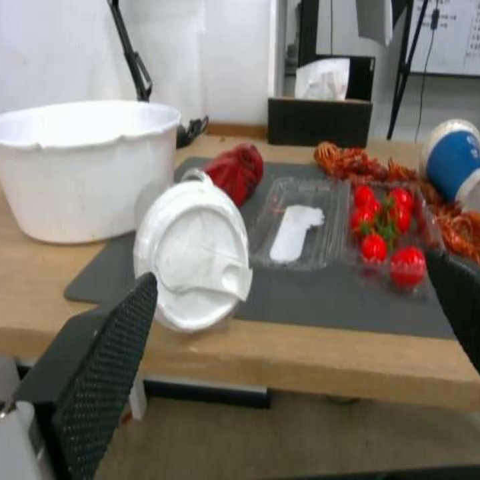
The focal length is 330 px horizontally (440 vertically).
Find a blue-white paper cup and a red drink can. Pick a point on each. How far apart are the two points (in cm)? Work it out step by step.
Blue-white paper cup: pixel (462, 168), depth ≈ 42.2 cm
Red drink can: pixel (235, 172), depth ≈ 43.4 cm
Difference across the image ≈ 29.8 cm
Depth difference = 43.4 − 42.2 = 1.2 cm
Straight-line distance = √(difference across the image² + depth difference²) = √(29.8² + 1.2²) = 29.8 cm
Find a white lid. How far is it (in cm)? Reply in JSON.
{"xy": [192, 264], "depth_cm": 23.5}
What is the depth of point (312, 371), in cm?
23.9
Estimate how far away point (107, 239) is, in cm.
38.0
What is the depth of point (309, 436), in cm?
109.7
